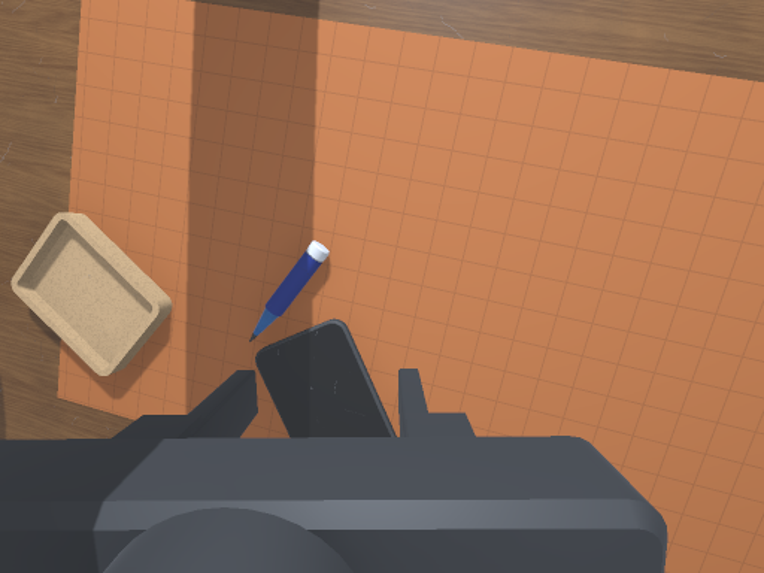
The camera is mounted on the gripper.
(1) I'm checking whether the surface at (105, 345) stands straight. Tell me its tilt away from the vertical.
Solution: 90°
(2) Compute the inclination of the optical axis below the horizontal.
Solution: 78°
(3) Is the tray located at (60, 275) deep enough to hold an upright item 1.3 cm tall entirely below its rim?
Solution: No
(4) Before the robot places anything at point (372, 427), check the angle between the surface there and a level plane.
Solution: 0°
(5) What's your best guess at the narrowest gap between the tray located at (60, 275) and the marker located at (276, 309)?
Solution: 7.0 cm
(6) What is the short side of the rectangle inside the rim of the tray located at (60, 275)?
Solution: 7.2 cm
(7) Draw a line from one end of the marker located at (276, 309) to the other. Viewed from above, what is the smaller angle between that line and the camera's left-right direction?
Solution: 51°
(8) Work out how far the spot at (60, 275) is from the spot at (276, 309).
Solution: 18.4 cm
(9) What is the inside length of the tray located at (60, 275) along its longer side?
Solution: 9.7 cm
